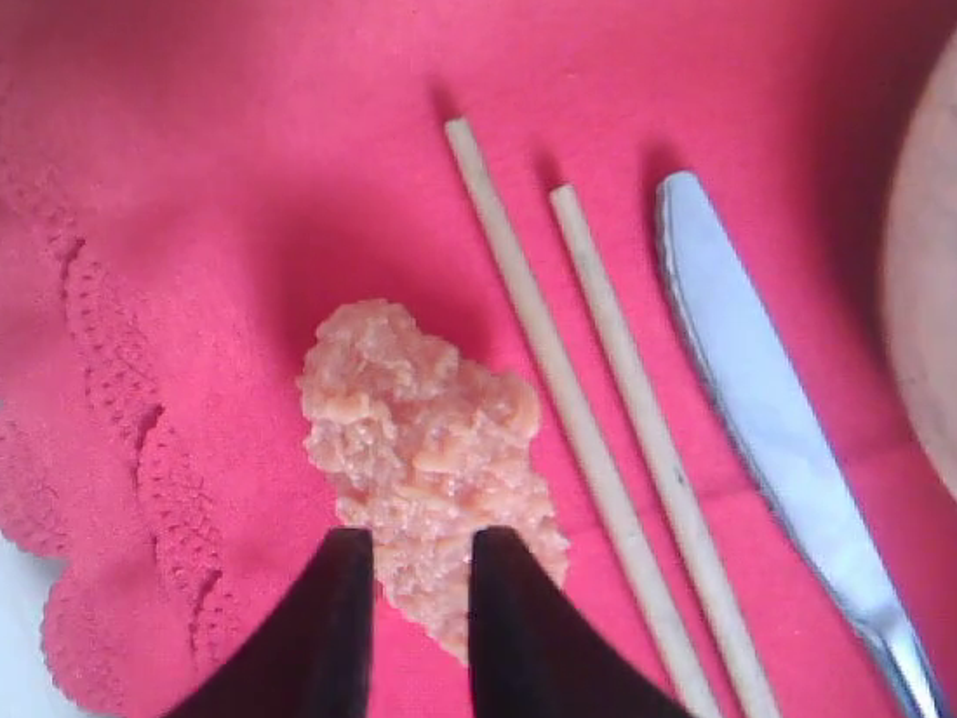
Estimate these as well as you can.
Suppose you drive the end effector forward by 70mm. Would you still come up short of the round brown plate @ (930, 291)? no
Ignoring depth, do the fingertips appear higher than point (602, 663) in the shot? yes
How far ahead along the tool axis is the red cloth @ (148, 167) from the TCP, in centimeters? 6.7cm
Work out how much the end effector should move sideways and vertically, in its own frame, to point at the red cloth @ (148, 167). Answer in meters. left: 0.051m; up: 0.047m
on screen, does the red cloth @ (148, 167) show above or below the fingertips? above
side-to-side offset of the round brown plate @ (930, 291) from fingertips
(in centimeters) right: 9.8cm
